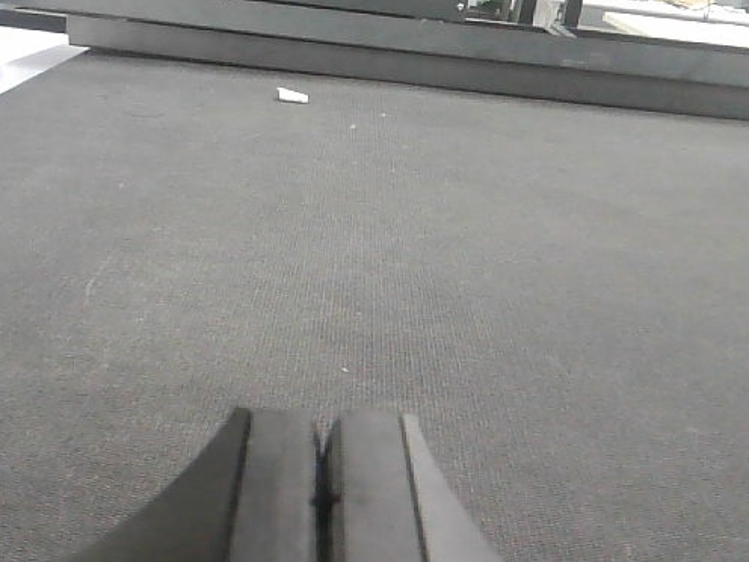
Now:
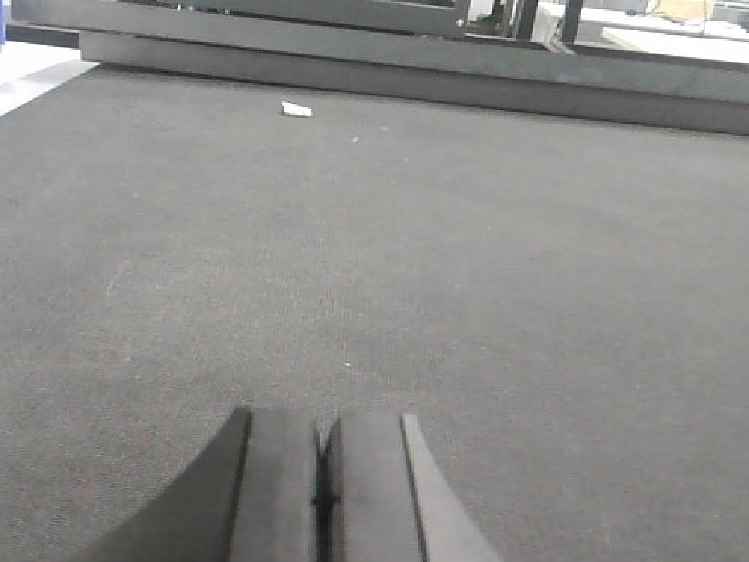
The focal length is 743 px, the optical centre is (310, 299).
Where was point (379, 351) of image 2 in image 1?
[379, 354]
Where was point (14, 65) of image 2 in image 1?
[0, 50]
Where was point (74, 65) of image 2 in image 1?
[63, 50]
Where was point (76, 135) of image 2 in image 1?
[61, 122]
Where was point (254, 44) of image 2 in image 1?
[248, 28]
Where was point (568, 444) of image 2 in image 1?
[584, 458]
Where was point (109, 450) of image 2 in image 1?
[81, 470]
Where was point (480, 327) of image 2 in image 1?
[487, 327]
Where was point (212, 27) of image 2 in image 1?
[206, 11]
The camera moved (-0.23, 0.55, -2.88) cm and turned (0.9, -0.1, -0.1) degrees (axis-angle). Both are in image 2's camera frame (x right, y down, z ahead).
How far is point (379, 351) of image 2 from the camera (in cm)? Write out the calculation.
In image 1: (379, 354)
Lens distortion: small
Corrected for the turn = (379, 354) rotated by (-0.9, 0.1, 0.1) degrees = (380, 366)
Parallax in y = 366 - 351 = 15 px
Pixels from centre = 366 - 299 = 67 px
Depth = (focal length × move down - pixels from centre × move ahead) / parallax = (743 × 0.55 - 67 × (-2.88)) / 15 = (408.65 - (-192.96)) / 15 = 601.61 / 15 = 40.1 cm
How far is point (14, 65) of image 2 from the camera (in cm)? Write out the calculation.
In image 1: (0, 50)
Lens distortion: small
Corrected for the turn = (0, 50) rotated by (-0.9, 0.1, 0.1) degrees = (4, 63)
Parallax in x = 4 - 14 = -10 px
Pixels from centre = 4 - 310 = -306 px
Depth = (focal length × move right - pixels from centre × move ahead) / parallax = (743 × (-0.23) - (-306) × (-2.88)) / (-10) = (-170.89 - 881.28) / (-10) = -1052.17 / (-10) = 105.2 cm
